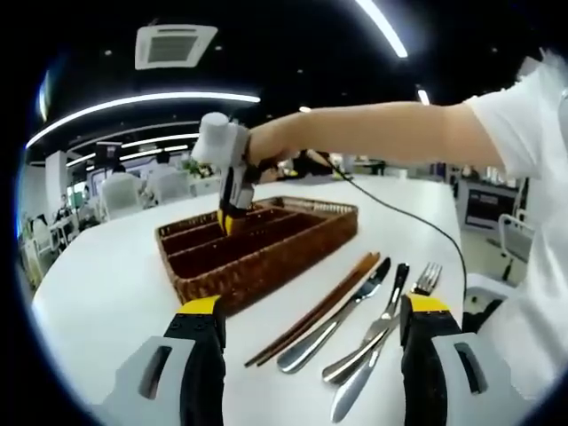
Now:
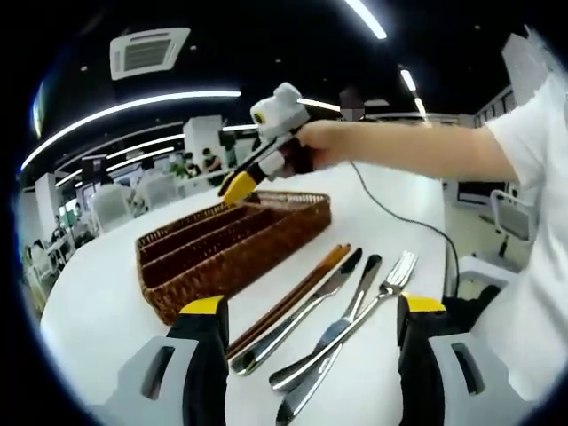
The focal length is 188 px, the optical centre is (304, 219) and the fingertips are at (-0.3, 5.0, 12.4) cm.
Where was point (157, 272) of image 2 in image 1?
[184, 263]
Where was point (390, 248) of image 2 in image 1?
[415, 258]
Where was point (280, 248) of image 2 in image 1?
[314, 252]
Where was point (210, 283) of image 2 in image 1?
[250, 278]
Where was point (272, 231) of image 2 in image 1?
[311, 233]
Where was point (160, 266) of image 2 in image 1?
[188, 258]
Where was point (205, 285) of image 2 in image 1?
[244, 280]
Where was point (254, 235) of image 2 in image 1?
[295, 236]
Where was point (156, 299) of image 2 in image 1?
[190, 290]
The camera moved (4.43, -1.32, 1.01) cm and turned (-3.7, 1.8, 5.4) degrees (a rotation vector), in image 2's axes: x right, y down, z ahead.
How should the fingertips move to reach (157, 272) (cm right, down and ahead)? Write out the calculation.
In image 1: (184, 263)
Lens distortion: too large to triangulate
Depth by eye: about 19.1 cm
Right of the camera: about -20.2 cm
Down from the camera: about 7.2 cm
From the fingertips = (right, down, depth) - fingertips = (-20.2, 7.2, 19.1) - (-0.3, 5.0, 12.4) = (-19.9, 2.2, 6.7) cm
Would the fingertips close on that exact spot? no
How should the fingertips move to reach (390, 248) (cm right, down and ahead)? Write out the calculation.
In image 1: (415, 258)
Lens distortion: too large to triangulate
Depth by eye: about 25.0 cm
Right of the camera: about 12.3 cm
Down from the camera: about 4.1 cm
From the fingertips = (right, down, depth) - fingertips = (12.3, 4.1, 25.0) - (-0.3, 5.0, 12.4) = (12.6, -0.9, 12.6) cm
Would the fingertips close on that exact spot? no
